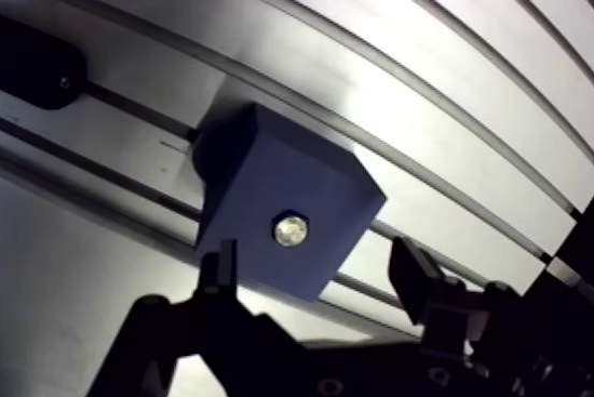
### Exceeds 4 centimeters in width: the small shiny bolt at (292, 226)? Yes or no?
No.

